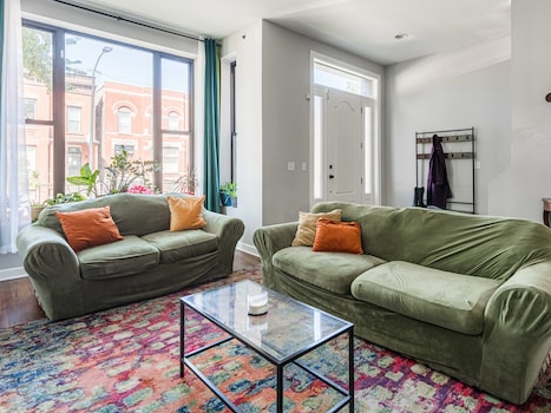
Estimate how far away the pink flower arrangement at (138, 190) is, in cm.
419.9
